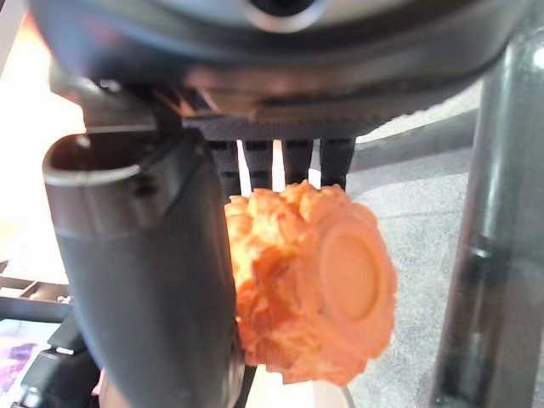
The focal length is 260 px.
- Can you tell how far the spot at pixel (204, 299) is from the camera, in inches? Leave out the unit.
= 2.5
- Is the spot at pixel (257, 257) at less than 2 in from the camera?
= No
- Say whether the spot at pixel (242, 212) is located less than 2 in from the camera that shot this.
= No
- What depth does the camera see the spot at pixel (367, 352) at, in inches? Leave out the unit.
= 3.9
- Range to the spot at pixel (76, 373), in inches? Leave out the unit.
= 4.4
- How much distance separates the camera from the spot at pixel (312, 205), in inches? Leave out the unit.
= 3.8
